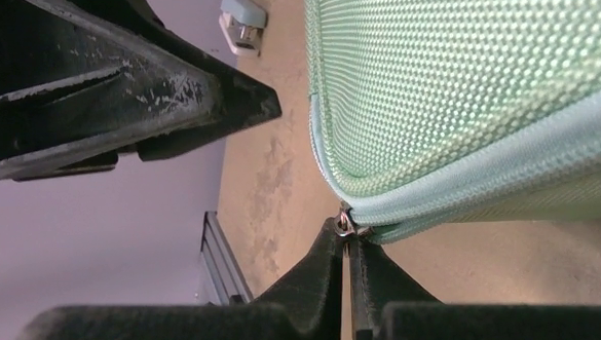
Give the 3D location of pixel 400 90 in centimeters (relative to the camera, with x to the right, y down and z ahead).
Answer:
(2.4, -1.9, 10.4)

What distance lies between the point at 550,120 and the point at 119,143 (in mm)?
134

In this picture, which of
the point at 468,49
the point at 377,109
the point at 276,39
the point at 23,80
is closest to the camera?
the point at 468,49

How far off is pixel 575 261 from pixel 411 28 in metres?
0.105

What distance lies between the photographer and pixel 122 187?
2.048 feet

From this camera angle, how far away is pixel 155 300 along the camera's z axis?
0.701 metres

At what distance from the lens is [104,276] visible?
0.659 m

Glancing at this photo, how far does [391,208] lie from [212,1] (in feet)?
1.771

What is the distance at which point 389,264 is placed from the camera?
0.328 feet

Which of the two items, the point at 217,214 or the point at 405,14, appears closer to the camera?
the point at 405,14

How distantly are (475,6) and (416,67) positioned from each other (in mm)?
18

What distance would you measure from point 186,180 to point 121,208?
0.091 m

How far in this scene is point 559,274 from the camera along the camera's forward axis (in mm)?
151

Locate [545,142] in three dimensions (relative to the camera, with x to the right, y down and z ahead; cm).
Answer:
(4.0, -0.5, 6.9)

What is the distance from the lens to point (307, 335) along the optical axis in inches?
1.74

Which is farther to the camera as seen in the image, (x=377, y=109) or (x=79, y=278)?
(x=79, y=278)

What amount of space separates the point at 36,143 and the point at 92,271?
1.782ft

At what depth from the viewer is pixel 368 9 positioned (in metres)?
0.120

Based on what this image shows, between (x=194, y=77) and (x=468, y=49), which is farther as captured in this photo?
(x=194, y=77)

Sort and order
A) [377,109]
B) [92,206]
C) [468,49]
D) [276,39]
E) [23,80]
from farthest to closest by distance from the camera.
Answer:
[92,206], [276,39], [23,80], [377,109], [468,49]

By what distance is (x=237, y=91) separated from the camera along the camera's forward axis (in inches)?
7.67

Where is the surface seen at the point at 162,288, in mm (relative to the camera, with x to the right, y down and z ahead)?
(-206, 180, 700)

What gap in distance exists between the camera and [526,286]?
164 millimetres
